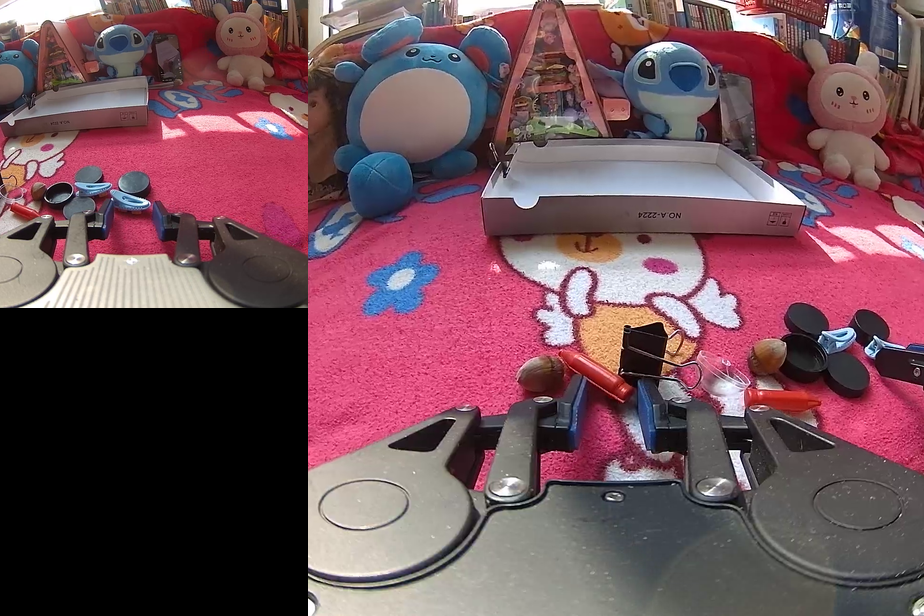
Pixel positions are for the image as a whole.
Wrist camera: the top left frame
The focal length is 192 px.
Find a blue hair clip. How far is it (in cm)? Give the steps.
Location: (131, 201)
Endpoints: (111, 197), (147, 208)
Size in the image = √((147 - 111)² + (208 - 197)²) = 38 px
True size ≈ 3.3 cm
Distance from the camera = focal length × true size / size in the image = 192 × 3.3 / 38 = 16.7 cm
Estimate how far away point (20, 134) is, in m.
0.332
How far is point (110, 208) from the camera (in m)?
0.120
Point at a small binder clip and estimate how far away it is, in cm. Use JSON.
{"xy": [30, 100], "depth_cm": 42.5}
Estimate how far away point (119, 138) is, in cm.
28.6
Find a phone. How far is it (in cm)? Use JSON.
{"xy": [169, 58], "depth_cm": 51.8}
